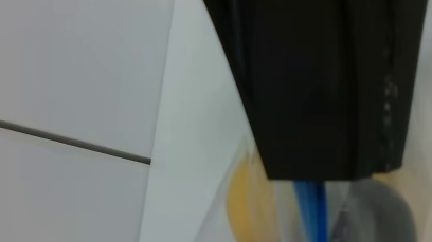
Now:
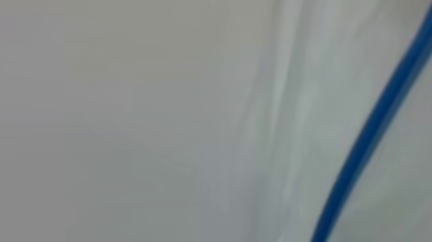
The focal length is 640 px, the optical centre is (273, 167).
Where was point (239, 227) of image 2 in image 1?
out of view
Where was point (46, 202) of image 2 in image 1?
out of view
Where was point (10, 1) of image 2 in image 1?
out of view
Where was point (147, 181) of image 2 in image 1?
out of view
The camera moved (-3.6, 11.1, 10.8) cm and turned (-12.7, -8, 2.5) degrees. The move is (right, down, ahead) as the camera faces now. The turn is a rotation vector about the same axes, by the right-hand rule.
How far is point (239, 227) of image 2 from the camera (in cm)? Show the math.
In image 1: out of view, so can't triangulate
Depth by eye ~ 39.7 cm
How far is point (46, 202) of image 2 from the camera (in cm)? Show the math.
In image 1: out of view, so can't triangulate
Depth by eye ~ 38.3 cm
